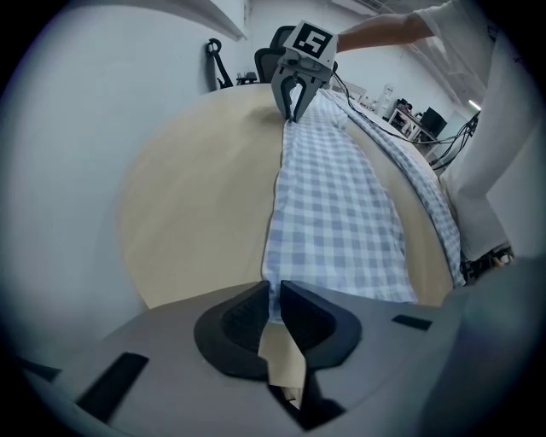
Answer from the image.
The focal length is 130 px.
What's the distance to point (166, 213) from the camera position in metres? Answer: About 0.137 m.
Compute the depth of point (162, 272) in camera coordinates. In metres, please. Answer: About 0.106 m.
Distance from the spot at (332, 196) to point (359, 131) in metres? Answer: About 0.301 m.
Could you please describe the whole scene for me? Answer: A blue and white checked cloth is spread over a pale table, with a gripper's dark fingers at its near edge and another gripper at the far end. A person in light clothing reaches in from the right to hold the far gripper. Behind them is a white-walled room with equipment and cables.
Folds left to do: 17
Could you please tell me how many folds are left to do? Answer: 17 folds
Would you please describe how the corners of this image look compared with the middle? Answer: Dark, with heavy vignetting
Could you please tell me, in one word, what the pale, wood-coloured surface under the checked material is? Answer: Table
